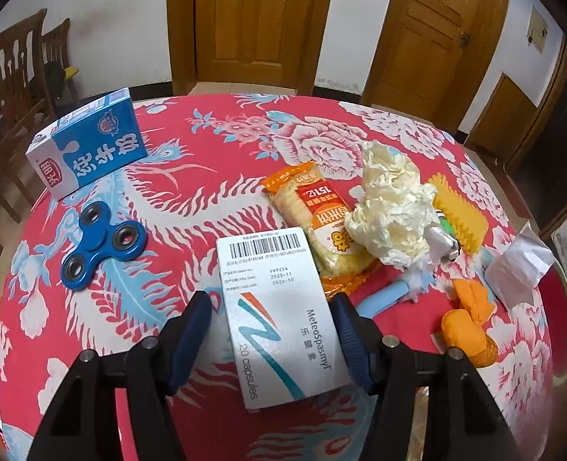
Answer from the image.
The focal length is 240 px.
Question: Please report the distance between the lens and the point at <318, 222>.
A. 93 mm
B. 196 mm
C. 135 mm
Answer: C

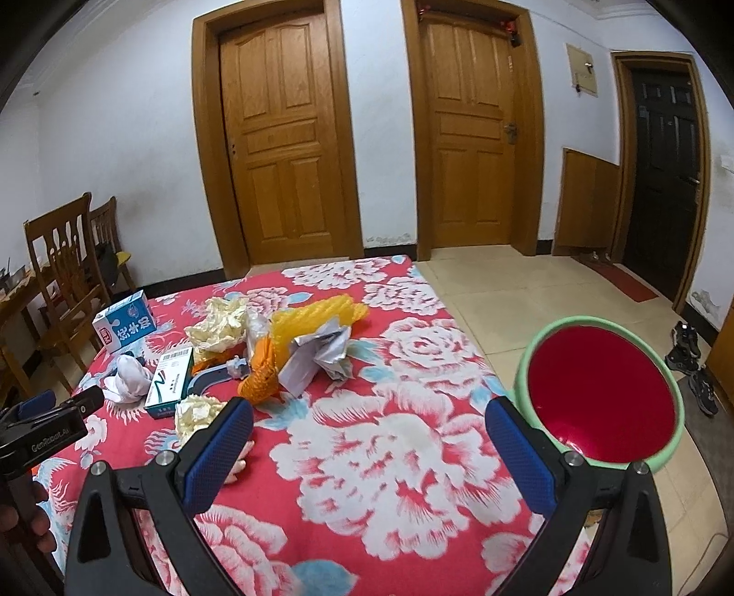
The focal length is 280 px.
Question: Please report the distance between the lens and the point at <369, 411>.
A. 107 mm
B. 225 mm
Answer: B

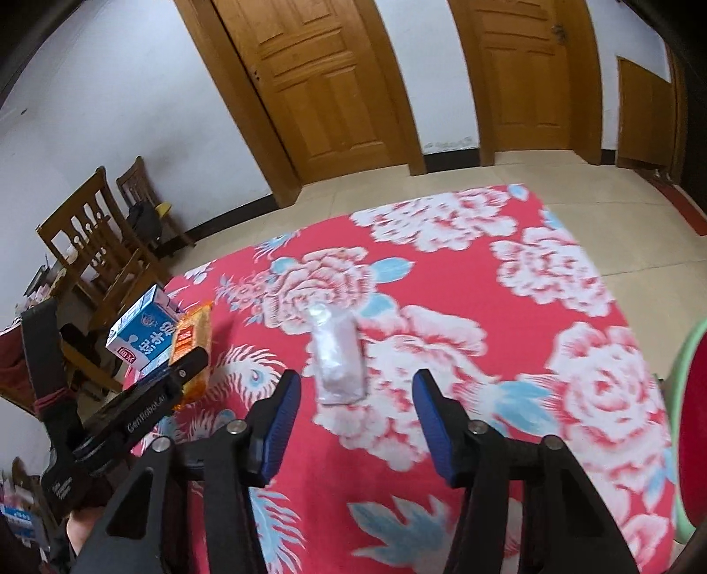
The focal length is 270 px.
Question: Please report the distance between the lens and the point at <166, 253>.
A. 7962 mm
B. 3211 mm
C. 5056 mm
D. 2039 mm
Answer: D

